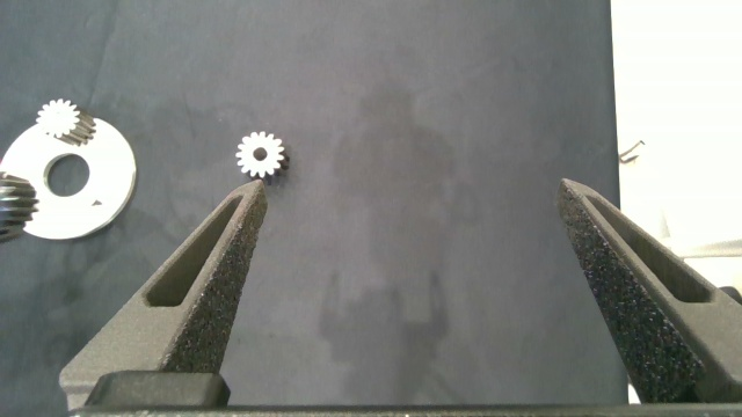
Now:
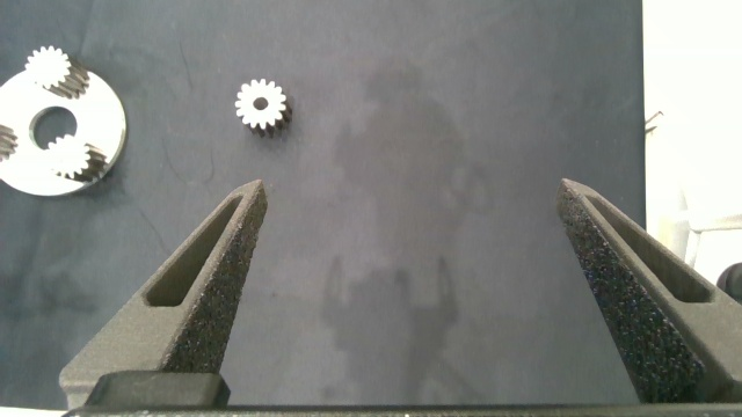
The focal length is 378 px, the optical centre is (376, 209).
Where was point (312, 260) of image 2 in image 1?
[308, 301]
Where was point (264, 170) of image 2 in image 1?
hidden
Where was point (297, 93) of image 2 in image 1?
[294, 142]
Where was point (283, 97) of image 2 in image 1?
[281, 148]
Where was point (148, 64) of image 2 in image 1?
[154, 114]
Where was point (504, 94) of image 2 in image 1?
[488, 142]
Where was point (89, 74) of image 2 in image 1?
[96, 121]
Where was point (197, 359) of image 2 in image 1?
on the gripper
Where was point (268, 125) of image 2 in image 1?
[267, 174]
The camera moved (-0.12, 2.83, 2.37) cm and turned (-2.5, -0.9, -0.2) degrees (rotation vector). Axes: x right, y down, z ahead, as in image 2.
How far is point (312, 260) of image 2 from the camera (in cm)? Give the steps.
Same point in image 1: (308, 301)
Lens distortion: small
With the camera's turn undone = (308, 301) rotated by (2.5, 0.9, 0.2) degrees = (314, 283)
Shift in y = 283 - 260 = 23 px
Pixels from centre = 283 - 209 = 74 px
Depth = (focal length * move down - pixels from centre * move ahead) / shift = (378 * 2.83 - 74 * 2.37) / 23 = (1069.74 - 175.38) / 23 = 894.36 / 23 = 38.9 cm
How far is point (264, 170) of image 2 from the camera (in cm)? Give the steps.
Same point in image 1: hidden, so can't triangulate
Estimated depth ~ 39.0 cm
